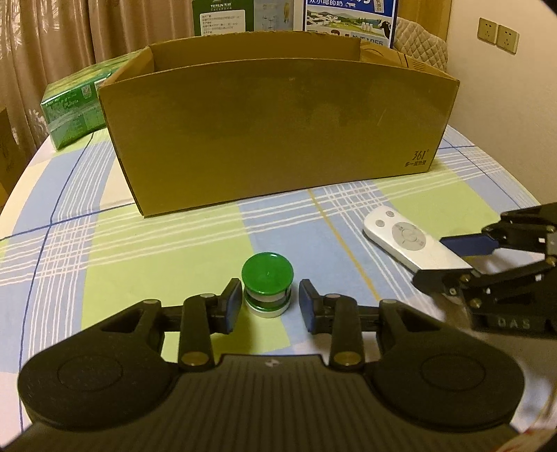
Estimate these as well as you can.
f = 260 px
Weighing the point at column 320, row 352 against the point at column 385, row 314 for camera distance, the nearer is the point at column 385, row 314.
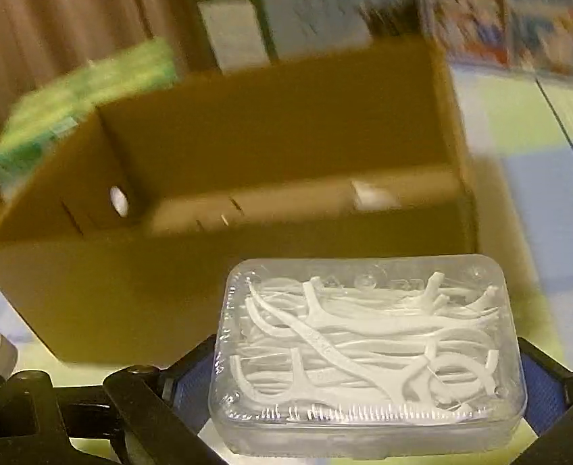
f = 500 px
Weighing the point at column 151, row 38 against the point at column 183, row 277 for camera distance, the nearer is the point at column 183, row 277.
